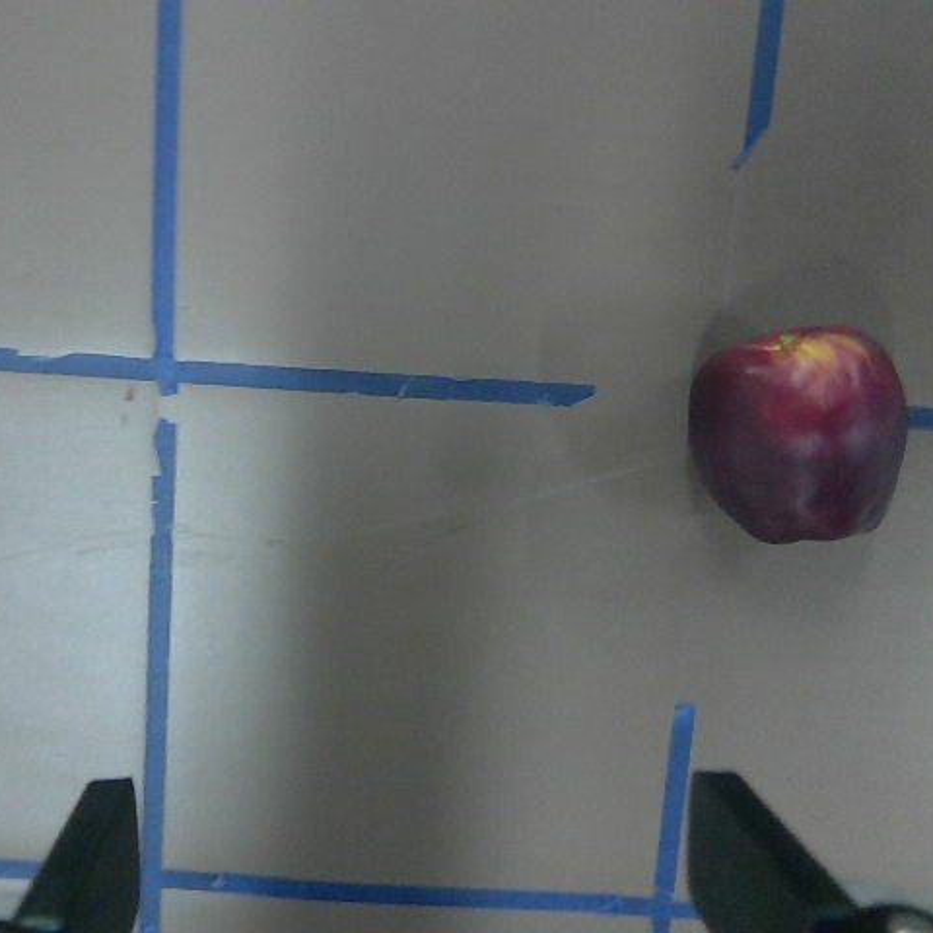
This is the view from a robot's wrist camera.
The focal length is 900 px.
1. Distance of the red apple from the lens?
roughly 0.327 meters
2. Should the end effector go left or right so it's aligned with the red apple?
right
3. In this camera frame, is the red apple above or below where the gripper is pointing, i.e. should it move up or down?
up
